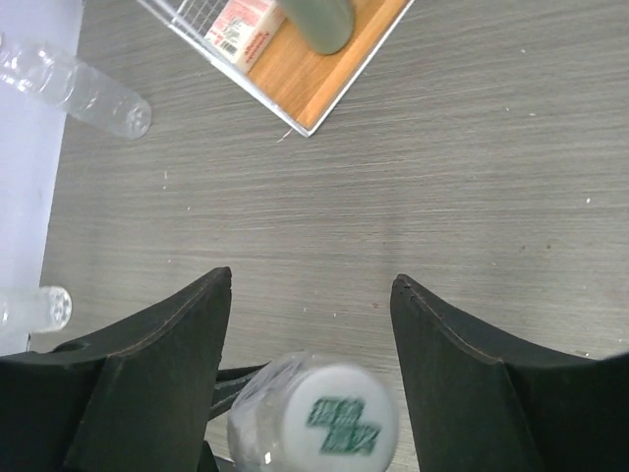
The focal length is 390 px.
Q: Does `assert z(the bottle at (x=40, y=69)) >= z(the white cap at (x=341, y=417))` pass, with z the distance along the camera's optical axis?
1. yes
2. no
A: 1.
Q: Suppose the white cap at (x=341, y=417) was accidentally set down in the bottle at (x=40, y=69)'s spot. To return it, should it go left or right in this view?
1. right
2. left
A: 1.
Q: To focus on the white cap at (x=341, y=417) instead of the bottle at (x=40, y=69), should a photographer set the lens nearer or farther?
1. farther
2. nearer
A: 2.
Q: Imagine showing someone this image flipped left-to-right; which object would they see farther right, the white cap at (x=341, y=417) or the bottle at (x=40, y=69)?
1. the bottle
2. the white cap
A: 1.
